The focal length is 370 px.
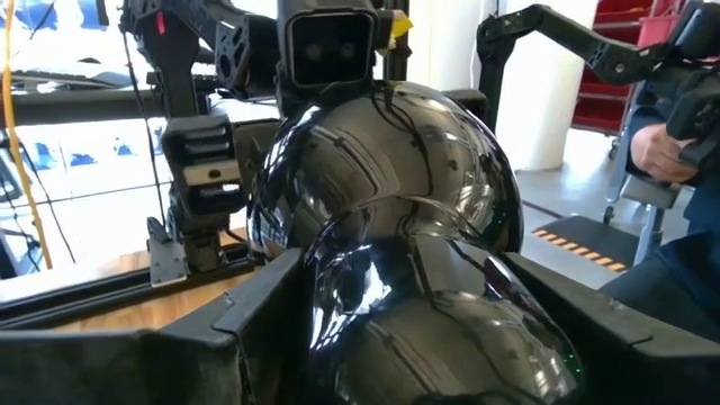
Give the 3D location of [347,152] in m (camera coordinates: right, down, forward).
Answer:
(-0.005, -0.016, 0.107)

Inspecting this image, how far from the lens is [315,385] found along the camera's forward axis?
65 millimetres

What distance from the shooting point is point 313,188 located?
10.7 centimetres

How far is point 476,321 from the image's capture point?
6.2 cm

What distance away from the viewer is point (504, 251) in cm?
10.9

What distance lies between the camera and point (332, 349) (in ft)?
0.214

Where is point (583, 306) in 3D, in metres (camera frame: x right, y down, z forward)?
(0.043, 0.020, 0.071)

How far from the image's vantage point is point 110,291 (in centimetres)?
49.7

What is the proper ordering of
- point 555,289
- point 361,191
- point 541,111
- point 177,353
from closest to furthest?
point 177,353, point 555,289, point 361,191, point 541,111

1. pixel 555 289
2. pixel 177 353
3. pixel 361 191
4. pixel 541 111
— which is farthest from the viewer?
pixel 541 111

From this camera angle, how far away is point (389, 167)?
0.340 ft

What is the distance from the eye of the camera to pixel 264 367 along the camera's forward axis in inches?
2.81

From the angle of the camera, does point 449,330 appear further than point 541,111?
No

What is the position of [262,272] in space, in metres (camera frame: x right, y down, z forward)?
(-0.024, 0.016, 0.088)

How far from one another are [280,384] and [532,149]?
319.5 centimetres

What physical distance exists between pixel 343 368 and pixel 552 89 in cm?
309.6

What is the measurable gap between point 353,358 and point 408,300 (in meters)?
0.014

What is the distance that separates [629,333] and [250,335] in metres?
0.065

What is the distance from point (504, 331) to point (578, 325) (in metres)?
0.021

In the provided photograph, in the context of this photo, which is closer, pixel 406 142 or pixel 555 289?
pixel 555 289

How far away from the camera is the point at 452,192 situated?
0.102m

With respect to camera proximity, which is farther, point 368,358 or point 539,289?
point 539,289
